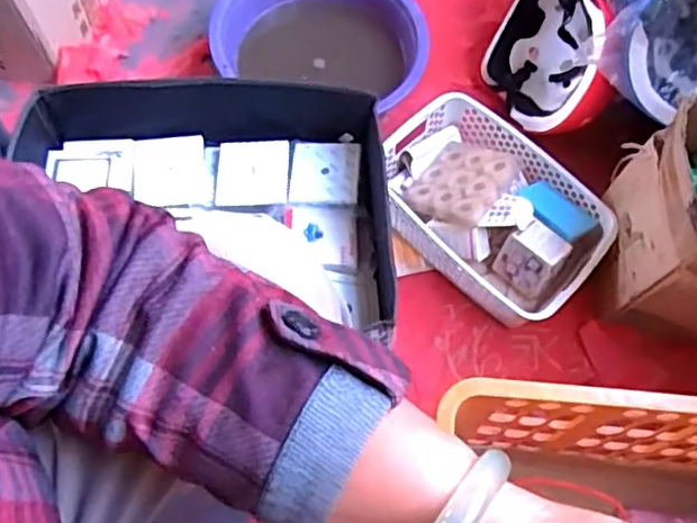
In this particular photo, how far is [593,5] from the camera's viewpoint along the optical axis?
834mm

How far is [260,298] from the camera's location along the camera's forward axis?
12.00 inches

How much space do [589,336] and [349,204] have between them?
1.167 feet

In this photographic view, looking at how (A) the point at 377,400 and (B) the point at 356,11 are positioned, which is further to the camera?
(B) the point at 356,11

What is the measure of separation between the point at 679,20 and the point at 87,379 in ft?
2.624

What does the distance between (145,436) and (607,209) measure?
2.313ft

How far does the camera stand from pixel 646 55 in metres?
0.786

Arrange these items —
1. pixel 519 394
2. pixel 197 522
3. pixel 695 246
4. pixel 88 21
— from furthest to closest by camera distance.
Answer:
pixel 88 21 > pixel 197 522 > pixel 695 246 > pixel 519 394

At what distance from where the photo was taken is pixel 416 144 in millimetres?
902

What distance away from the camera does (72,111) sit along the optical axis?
2.712 feet

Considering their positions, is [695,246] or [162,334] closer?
[162,334]

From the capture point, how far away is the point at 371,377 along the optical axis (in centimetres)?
27.6

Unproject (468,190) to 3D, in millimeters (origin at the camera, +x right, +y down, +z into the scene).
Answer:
(152, -90, 850)

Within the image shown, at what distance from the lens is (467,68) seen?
3.432 feet

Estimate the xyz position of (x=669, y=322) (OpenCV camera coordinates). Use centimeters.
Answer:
(39.6, 7.5, 81.4)

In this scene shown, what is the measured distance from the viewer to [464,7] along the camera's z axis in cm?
112.3

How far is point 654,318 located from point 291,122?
51.1 centimetres

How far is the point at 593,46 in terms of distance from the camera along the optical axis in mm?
802

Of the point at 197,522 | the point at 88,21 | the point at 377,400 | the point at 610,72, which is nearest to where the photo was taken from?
the point at 377,400

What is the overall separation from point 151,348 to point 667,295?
630 mm

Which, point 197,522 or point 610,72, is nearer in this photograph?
point 197,522

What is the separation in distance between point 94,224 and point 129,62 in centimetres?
83.5

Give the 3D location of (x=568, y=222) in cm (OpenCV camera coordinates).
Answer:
(27.9, -5.0, 84.4)
